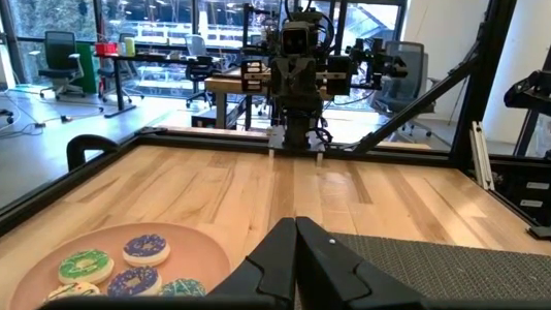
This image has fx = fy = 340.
How wide must the gripper open to fit around the donut at <86, 267>? I need it in centimeters. No need to be exact.
5 cm
How far are the donut at <86, 267> and the pink plate at <196, 260> from each other? I need it in centimeters. No need to be exact.
11 cm
